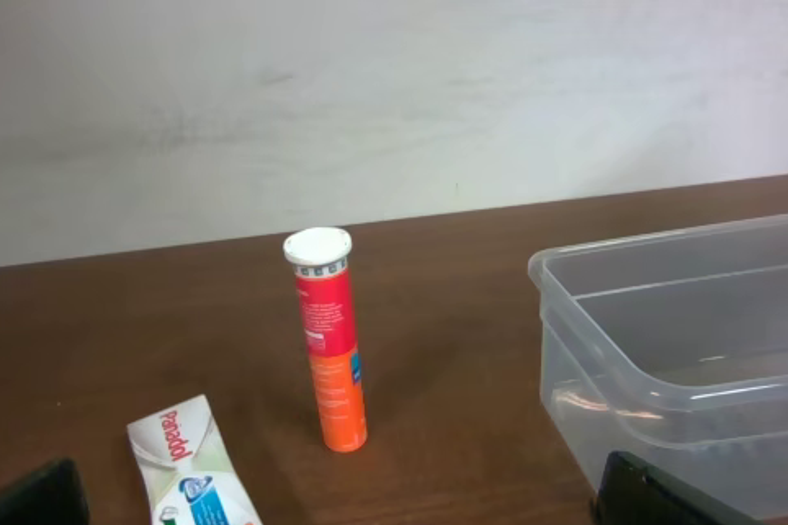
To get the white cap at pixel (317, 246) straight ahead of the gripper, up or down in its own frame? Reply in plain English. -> It's down.
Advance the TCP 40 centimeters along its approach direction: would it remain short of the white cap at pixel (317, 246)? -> No.
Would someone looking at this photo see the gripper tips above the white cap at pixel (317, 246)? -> No.
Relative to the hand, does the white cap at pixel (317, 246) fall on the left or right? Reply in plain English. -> Going by the photo, left.
